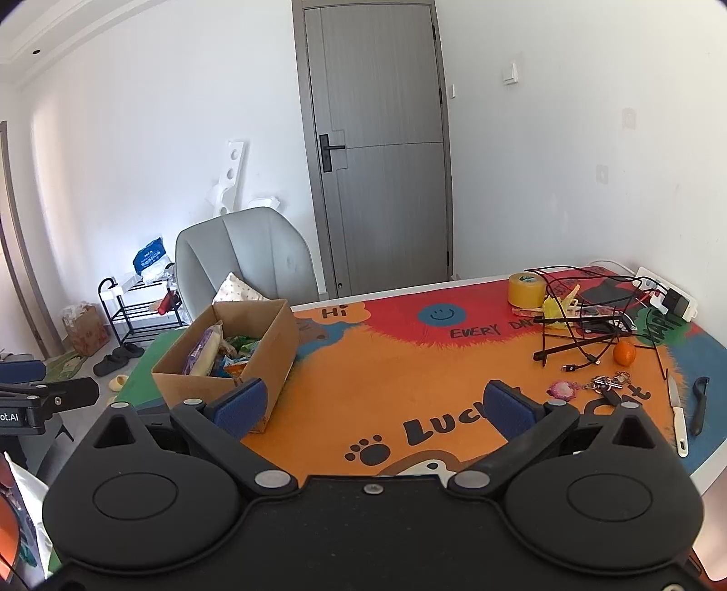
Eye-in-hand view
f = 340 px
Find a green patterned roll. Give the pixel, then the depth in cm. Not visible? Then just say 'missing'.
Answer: missing
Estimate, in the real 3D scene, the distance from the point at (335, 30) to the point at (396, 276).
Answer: 164.0 cm
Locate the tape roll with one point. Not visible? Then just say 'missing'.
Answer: (526, 290)
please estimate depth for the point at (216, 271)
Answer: 99.7 cm
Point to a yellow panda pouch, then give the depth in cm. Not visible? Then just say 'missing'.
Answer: missing
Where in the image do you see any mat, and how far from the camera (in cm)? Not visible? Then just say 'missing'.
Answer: (363, 373), 50.7 cm
